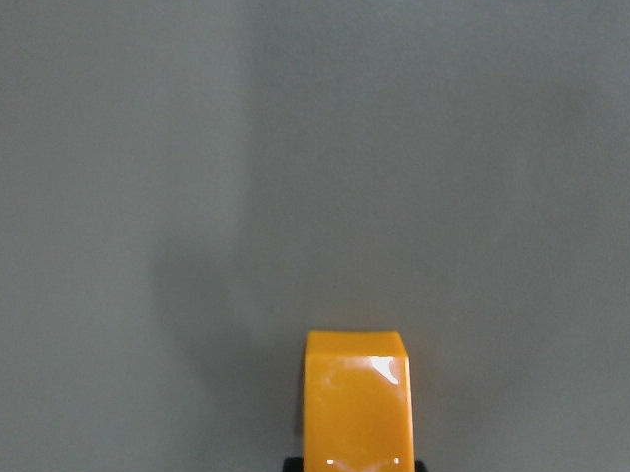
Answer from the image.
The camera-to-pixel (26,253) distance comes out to 16.2 centimeters.
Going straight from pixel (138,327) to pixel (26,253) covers 4.7 centimeters.
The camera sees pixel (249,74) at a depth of 14.7 centimeters.
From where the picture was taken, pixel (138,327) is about 16.5 centimeters away.
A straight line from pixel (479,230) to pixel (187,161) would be 9.9 centimeters long.
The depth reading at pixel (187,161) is 15.3 centimeters.
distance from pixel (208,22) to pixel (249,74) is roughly 2.0 centimeters
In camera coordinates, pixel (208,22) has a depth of 14.5 centimeters.
